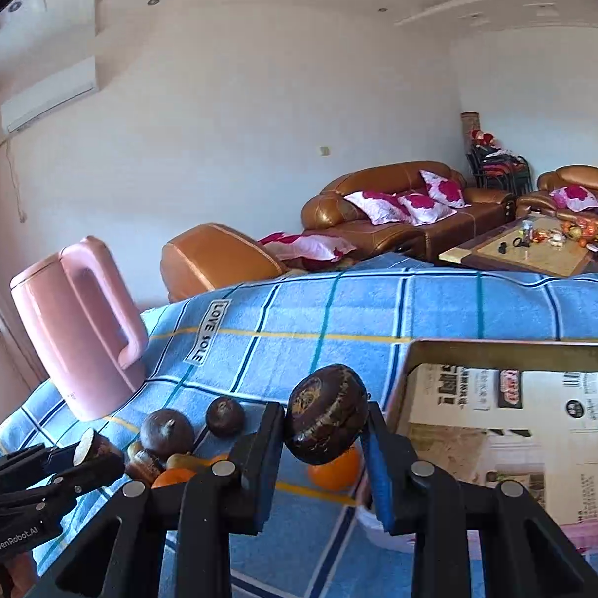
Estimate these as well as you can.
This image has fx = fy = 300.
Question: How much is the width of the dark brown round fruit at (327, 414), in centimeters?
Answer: approx. 4 cm

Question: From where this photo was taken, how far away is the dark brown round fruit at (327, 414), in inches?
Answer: approx. 4 in

